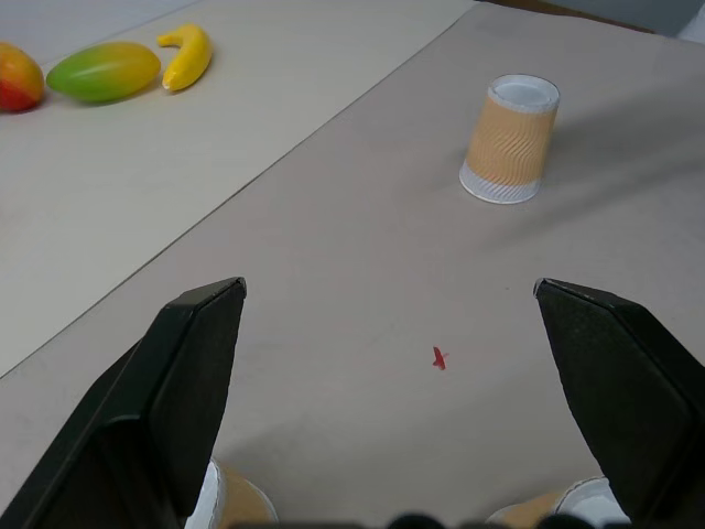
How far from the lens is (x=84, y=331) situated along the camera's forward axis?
0.287m

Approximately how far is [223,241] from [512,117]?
237 mm

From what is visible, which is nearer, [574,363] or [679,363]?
[679,363]

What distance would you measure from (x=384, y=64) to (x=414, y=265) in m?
0.339

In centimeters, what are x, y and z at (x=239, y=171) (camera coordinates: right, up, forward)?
(-10.4, 8.6, 39.7)

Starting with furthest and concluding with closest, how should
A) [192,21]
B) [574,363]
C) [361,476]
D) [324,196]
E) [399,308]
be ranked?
[192,21] > [324,196] > [399,308] > [361,476] > [574,363]

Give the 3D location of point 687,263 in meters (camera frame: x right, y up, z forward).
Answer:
(0.245, 0.002, 0.316)

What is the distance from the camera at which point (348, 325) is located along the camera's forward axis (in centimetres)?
28.3

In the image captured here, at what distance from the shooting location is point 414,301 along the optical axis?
0.295 m

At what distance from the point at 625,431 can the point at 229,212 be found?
1.089 ft

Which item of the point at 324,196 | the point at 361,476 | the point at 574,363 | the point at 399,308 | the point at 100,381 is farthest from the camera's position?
the point at 324,196

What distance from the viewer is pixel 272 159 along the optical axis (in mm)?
408

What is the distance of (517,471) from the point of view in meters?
0.222

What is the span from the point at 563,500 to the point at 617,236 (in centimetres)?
25.8

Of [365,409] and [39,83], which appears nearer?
[365,409]

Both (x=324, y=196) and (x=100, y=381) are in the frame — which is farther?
(x=324, y=196)

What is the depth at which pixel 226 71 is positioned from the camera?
21.12 inches

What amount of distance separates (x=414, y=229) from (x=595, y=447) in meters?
0.270

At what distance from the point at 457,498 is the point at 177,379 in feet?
0.635

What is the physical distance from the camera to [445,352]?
0.269 meters

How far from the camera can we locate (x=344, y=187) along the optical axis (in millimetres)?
377

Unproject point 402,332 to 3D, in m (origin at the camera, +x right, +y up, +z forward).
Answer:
(0.031, -0.042, 0.279)

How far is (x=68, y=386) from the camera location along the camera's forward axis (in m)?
0.260
